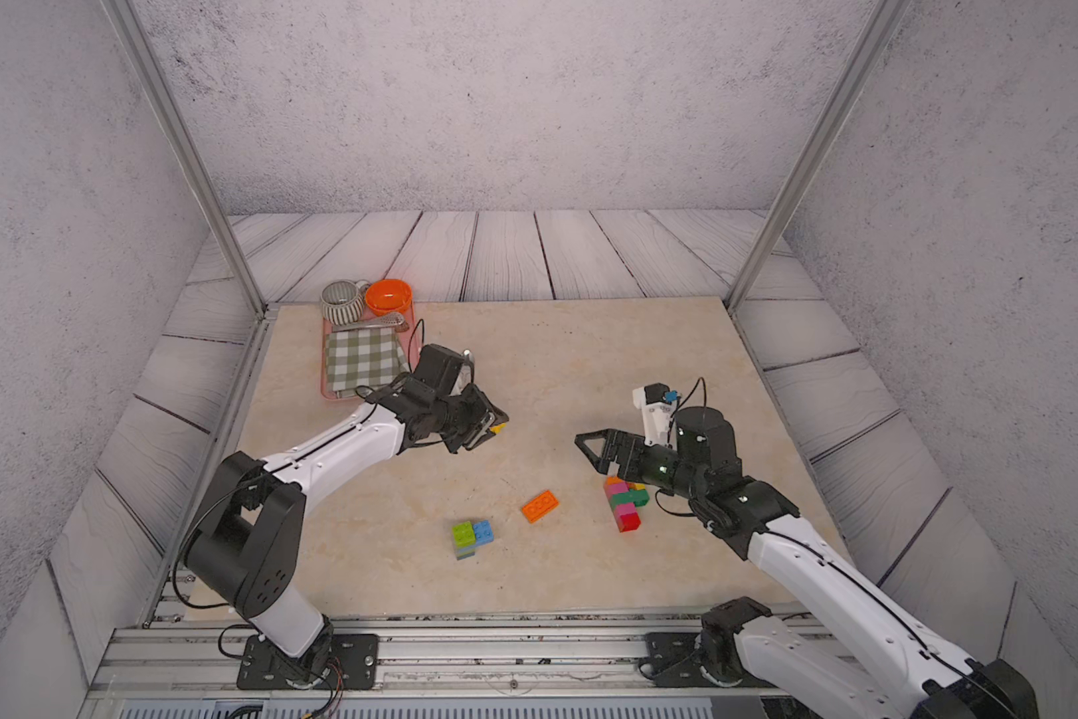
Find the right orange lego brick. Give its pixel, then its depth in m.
(539, 507), 0.902 m
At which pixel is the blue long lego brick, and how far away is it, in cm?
(483, 530), 82.5 cm
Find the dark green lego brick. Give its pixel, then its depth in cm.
(633, 496), 89.1 cm
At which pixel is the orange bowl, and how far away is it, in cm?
(386, 298), 120.6 cm
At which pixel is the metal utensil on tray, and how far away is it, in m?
(394, 321), 1.139 m
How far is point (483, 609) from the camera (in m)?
0.800
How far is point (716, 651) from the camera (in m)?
0.654
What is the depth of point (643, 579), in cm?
82.6
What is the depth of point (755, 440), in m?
0.992
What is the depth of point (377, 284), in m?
1.199
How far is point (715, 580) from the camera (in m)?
0.826
